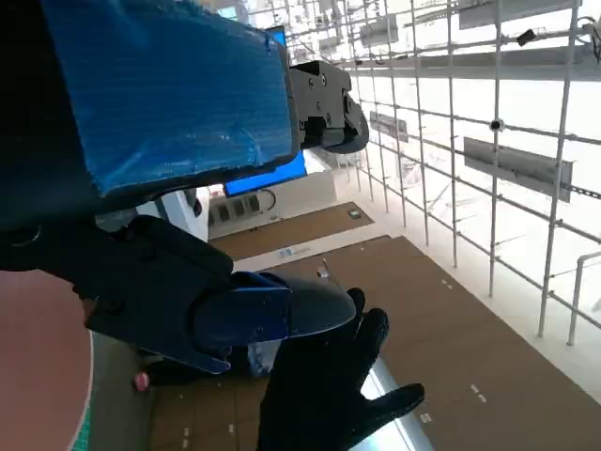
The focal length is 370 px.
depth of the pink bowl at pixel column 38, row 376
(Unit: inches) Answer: The camera is 11.2 in from the pink bowl at pixel column 38, row 376.
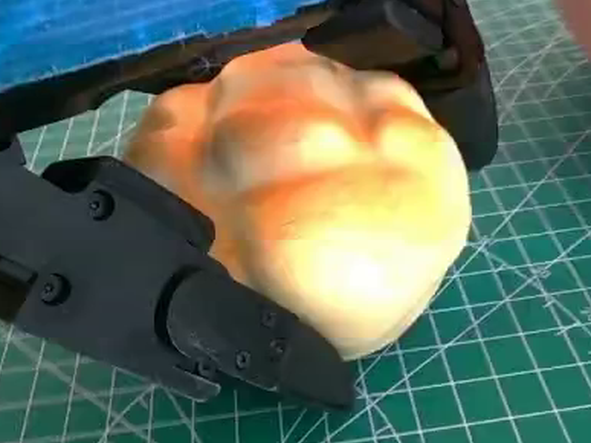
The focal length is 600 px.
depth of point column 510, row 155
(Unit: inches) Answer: The camera is 6.9 in from point column 510, row 155.
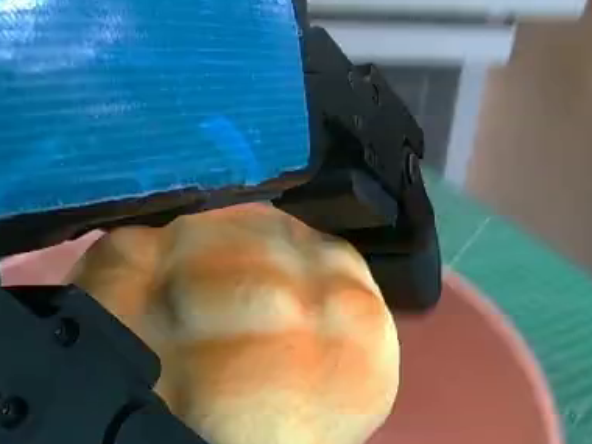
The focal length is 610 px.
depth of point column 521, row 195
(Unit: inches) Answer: The camera is 82.1 in from point column 521, row 195.
